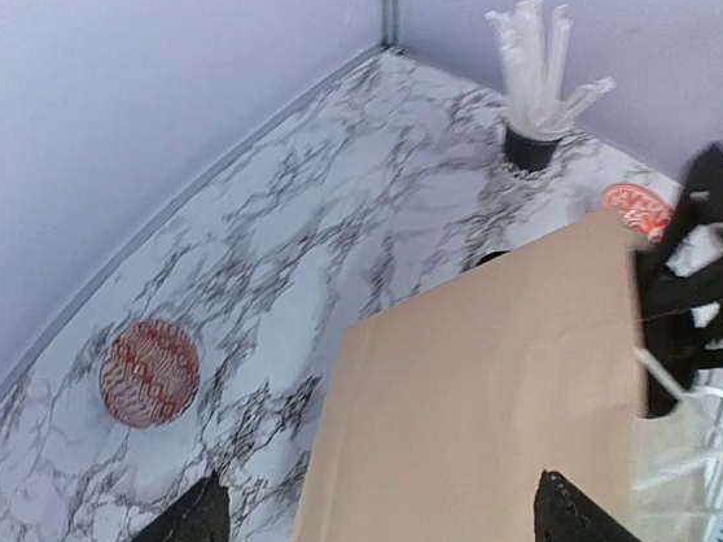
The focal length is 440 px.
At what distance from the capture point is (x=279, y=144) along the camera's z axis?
0.64m

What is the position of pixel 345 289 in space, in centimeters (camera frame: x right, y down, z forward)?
(-1.8, 2.1, 50.0)

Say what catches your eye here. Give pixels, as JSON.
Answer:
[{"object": "paper bag", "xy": [472, 409]}]

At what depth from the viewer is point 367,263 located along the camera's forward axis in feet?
1.69

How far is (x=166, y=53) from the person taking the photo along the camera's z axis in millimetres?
471

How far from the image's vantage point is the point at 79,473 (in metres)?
0.39

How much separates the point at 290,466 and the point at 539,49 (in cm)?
52.6

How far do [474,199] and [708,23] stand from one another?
1.501 ft

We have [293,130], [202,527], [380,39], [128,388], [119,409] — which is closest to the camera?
[202,527]

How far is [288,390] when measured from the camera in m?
0.44

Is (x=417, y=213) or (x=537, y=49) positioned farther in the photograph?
(x=417, y=213)

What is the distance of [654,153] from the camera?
63.4 cm

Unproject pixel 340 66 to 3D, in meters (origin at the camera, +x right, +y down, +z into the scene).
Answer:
(-0.041, -0.377, 0.751)

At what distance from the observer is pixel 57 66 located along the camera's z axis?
1.190 ft

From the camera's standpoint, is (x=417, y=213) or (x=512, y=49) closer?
(x=512, y=49)

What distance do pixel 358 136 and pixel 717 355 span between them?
559 millimetres

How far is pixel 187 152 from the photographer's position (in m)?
0.58

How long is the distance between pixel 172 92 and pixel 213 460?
45.2 centimetres
